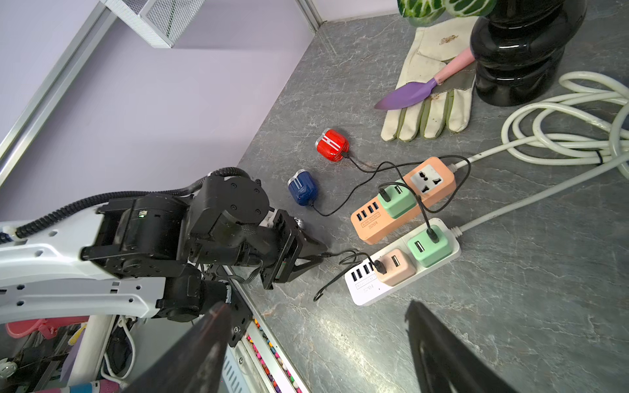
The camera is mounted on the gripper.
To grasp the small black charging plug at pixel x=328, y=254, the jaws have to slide right.
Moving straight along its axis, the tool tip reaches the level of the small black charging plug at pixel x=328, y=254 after 244 mm.
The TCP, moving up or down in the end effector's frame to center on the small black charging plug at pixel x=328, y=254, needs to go 184 mm down.
